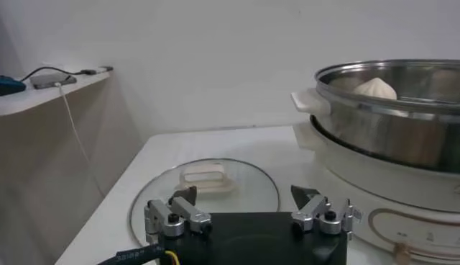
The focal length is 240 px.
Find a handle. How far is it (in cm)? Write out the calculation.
Position in the image: (310, 103)
Opposite edges: (293, 101), (328, 101)
Span in the image = 328 - 293 = 35 px
Actual span ≈ 5.0 cm
Distance from the camera = focal length · actual span / span in the image = 240 · 5.0 / 35 = 34.3 cm
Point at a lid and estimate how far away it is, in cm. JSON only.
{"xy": [237, 189], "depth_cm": 48.3}
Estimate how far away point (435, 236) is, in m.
0.27
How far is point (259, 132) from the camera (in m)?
0.73
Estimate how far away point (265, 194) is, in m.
0.46
